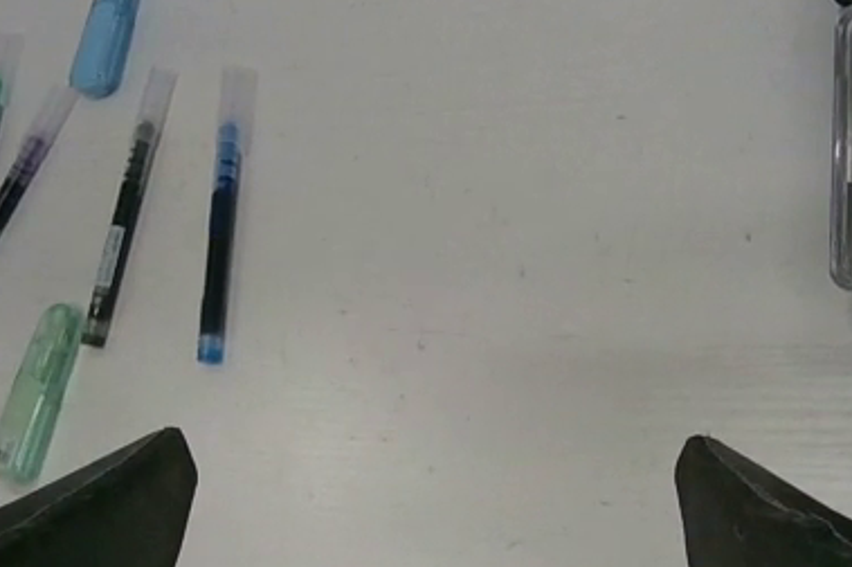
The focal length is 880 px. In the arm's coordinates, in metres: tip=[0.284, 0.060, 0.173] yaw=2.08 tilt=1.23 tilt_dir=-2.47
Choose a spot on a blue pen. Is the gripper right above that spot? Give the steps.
Blue pen: pixel (237, 82)
Where the gripper would land: (654, 540)
Offset right in the image ≈ -0.185 m
Offset up in the image ≈ 0.220 m
Image right, in the arm's axes = (cos(yaw), sin(yaw)) = (cos(2.08), sin(2.08)) = (-0.487, 0.873)
Image up, in the arm's axes = (-sin(yaw), cos(yaw)) = (-0.873, -0.487)
Move = offset right × image right + offset up × image up = -0.185 × (-0.487, 0.873) + 0.220 × (-0.873, -0.487) = (-0.102, -0.269) m
New position = tip + move = (0.284, 0.060) + (-0.102, -0.269) = (0.182, -0.209) m
Distance to move = √((-0.102)² + (-0.269)²) = 0.288 m
Lined up (within 0.02 m)? 0.288 ≥ 0.02, so no
